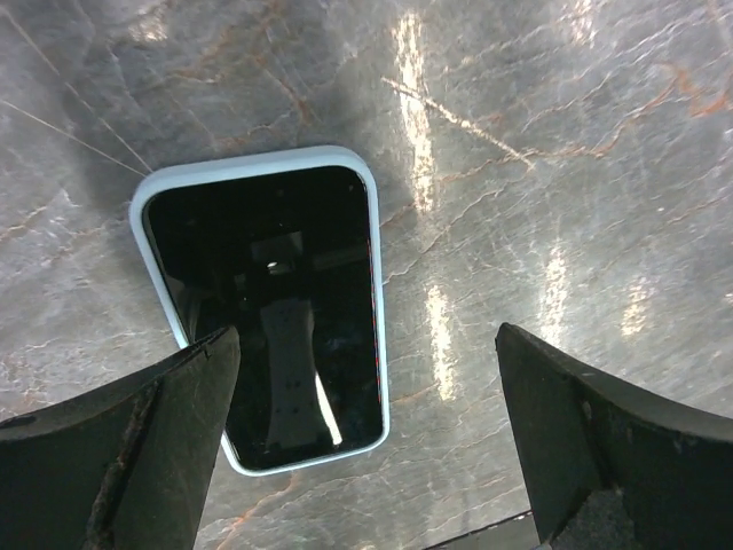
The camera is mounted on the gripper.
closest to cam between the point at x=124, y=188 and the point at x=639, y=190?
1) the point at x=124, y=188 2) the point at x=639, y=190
1)
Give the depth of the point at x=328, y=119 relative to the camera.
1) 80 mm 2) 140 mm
2)
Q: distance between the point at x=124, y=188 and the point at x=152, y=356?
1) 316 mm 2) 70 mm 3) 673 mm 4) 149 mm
2)
